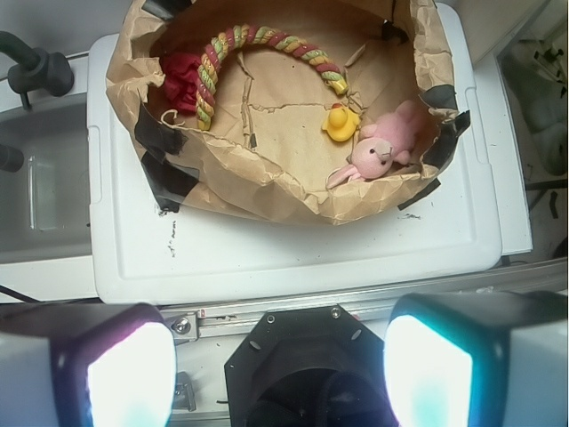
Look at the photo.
1. How far is the pink plush at <386, 142> located from the yellow duck at <340, 124>?
0.047 m
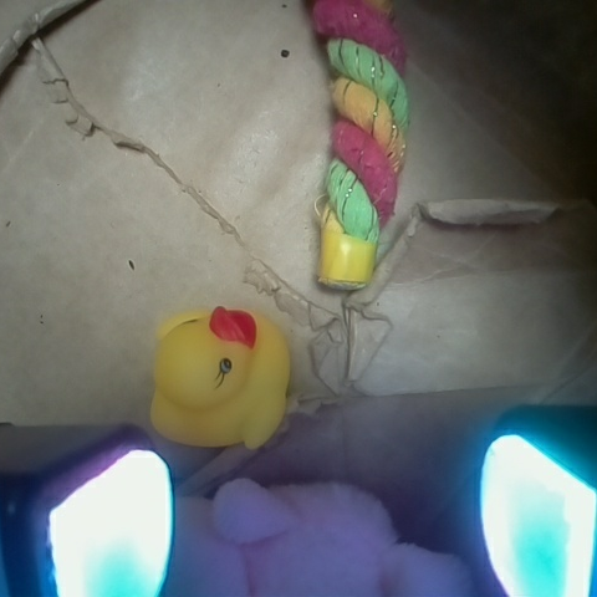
2. How far is the pink plush at <322, 537> located from the yellow duck at <220, 373>?
0.038 m
